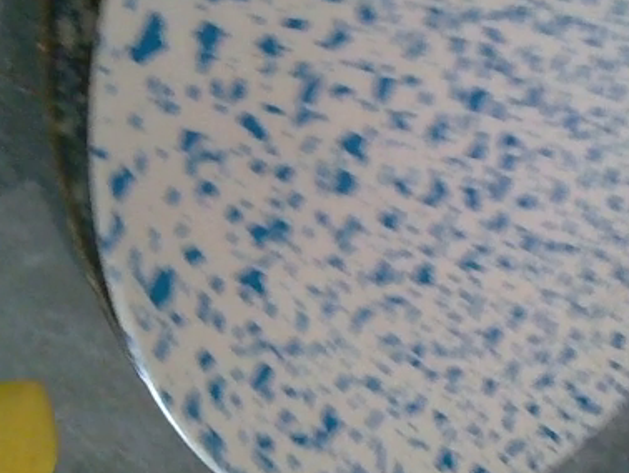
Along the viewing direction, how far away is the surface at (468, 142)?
0.163 m
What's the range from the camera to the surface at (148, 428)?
0.178 m
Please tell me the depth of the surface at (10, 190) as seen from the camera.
0.139 m
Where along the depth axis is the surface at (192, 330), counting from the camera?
0.135 m
